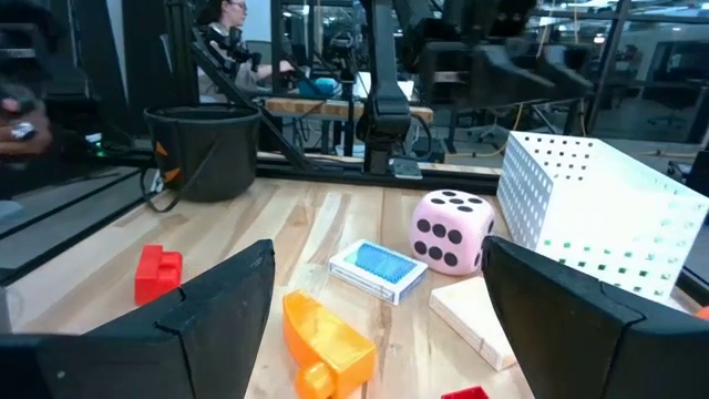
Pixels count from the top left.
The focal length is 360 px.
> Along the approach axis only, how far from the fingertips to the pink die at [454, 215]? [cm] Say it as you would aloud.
Twenty-seven centimetres.
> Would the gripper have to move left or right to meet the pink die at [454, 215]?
Right.
